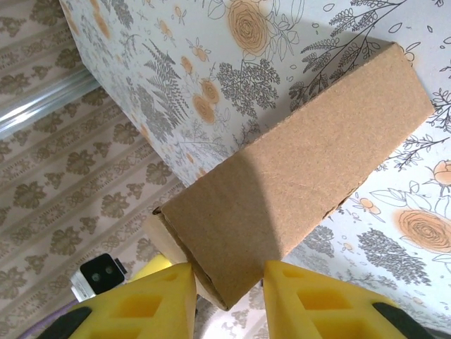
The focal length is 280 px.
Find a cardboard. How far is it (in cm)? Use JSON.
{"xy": [244, 215], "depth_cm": 9.7}
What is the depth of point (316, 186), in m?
0.110
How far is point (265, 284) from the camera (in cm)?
8.8
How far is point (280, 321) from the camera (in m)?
0.068
